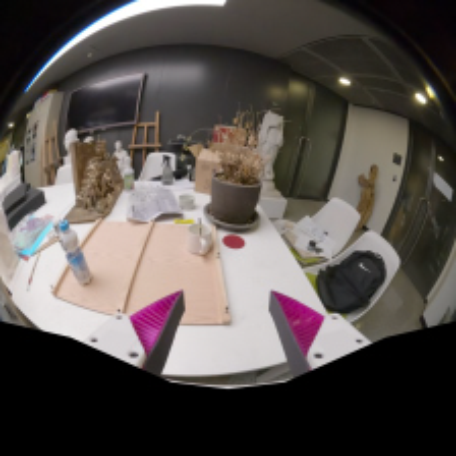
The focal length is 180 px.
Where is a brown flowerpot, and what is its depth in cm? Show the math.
Position in the image: (237, 200)
Opposite edges: (211, 199), (256, 205)
Apparent size = sqrt((256 - 211)^2 + (205 - 199)^2) = 45 px
Physical size ≈ 19.4 cm
Depth = focal length * physical size / apparent size = 180 * 19.4 / 45 = 77.6 cm
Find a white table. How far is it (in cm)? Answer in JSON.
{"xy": [245, 326], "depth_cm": 40.2}
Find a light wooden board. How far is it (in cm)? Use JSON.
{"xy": [106, 265], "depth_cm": 48.0}
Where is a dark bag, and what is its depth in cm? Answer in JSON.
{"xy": [351, 283], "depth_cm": 76.6}
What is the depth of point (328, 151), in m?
3.179
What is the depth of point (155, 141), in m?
2.246
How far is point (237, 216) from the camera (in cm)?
77.0
